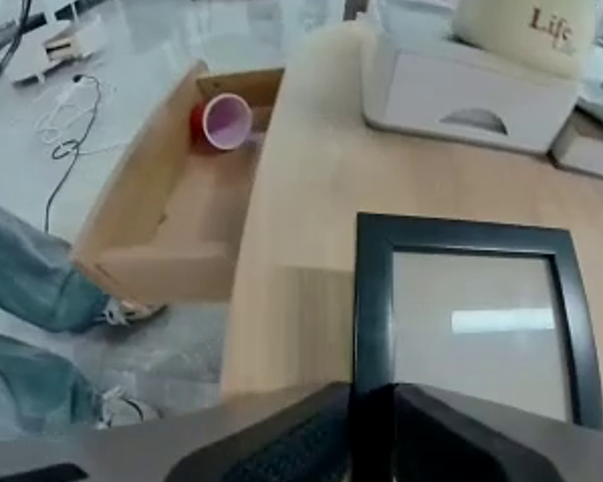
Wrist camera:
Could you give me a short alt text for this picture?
A robot gripper hovers over a wooden desk with a black frame on top and a red cup lying in its open drawer.
Need depth of the wooden tabletop at (311, 174) from the camera.
23.4 centimetres
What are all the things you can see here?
Wooden desk, open drawer, red cup, black frame, white boxes, cream container, cables, someone's legs and shoes, gripper
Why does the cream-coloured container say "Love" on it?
It says "Life", not "Love".
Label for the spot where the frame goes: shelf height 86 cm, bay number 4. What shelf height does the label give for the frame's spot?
The label gives a shelf height of 86 cm.
